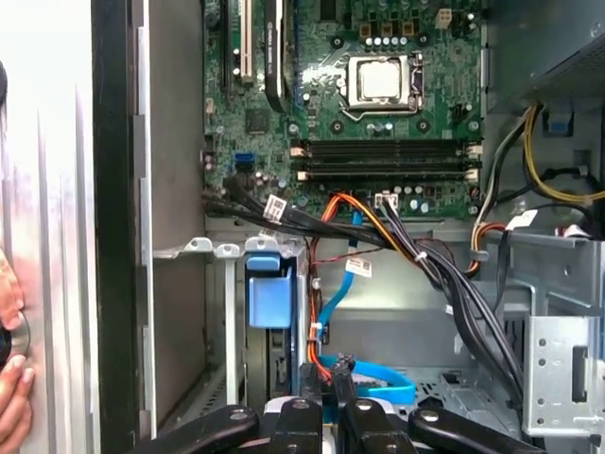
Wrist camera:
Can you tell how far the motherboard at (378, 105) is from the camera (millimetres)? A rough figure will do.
Approx. 323 millimetres
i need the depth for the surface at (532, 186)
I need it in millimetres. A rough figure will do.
Approx. 297 millimetres
